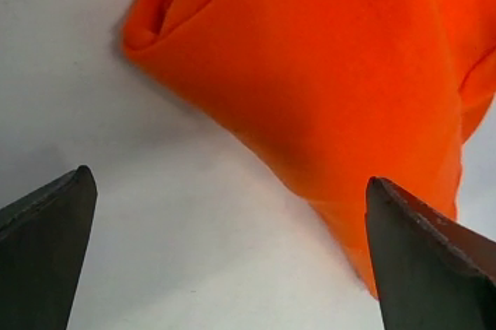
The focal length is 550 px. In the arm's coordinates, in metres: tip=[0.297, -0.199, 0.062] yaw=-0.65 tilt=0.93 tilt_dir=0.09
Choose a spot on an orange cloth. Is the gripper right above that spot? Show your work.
Orange cloth: at (338, 6)
Going straight down, the gripper lands at: (125, 138)
Offset right in the image ~ 0.063 m
Offset up in the image ~ 0.043 m
Image right, in the arm's axes = (cos(yaw), sin(yaw)) = (cos(-0.65), sin(-0.65)) = (0.796, -0.605)
Image up, in the arm's axes = (-sin(yaw), cos(yaw)) = (0.605, 0.796)
Move = offset right * image right + offset up * image up = 0.063 * (0.796, -0.605) + 0.043 * (0.605, 0.796) = (0.076, -0.004) m
Goal = tip + move = (0.297, -0.199) + (0.076, -0.004) = (0.373, -0.203) m
Distance to move = sqrt(0.076**2 + (-0.004)**2) = 0.076 m
Lined up (within 0.02 m)? 0.076 >= 0.02, so no
